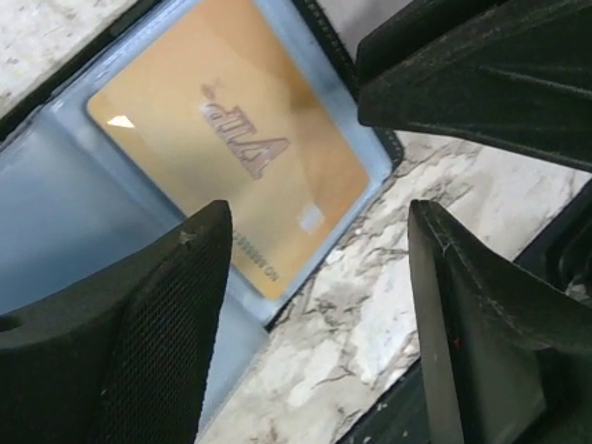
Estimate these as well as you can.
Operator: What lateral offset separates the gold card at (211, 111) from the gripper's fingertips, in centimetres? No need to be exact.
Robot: About 3 cm to the left.
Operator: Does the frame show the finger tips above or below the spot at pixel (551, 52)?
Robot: The finger tips appear below the spot at pixel (551, 52) in the frame.
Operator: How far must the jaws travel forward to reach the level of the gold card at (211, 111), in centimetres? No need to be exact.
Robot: 3 cm.
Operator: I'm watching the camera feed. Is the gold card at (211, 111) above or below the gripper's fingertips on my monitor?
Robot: The gold card at (211, 111) appears above the gripper's fingertips in the image.
